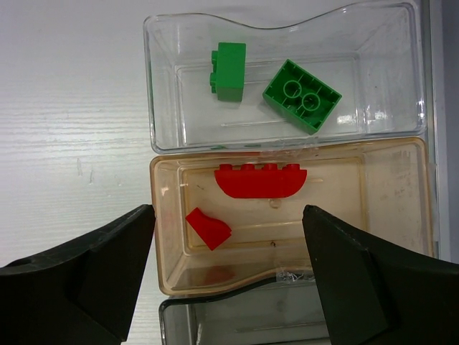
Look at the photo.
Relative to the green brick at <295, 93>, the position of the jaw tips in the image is lower.
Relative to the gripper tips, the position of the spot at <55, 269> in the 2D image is lower.
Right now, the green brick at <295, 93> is 111 mm from the gripper tips.
